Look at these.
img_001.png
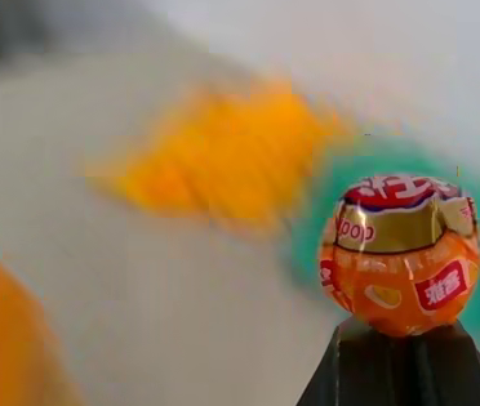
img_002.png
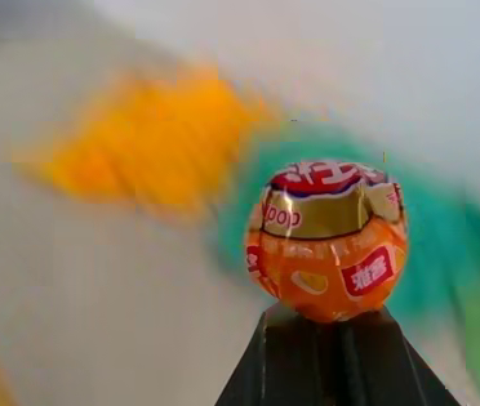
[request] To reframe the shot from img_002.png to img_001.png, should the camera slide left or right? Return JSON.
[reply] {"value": "left"}
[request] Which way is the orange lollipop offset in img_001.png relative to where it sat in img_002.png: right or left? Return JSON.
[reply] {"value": "right"}
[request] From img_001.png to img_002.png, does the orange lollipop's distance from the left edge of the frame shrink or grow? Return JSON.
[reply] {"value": "shrink"}
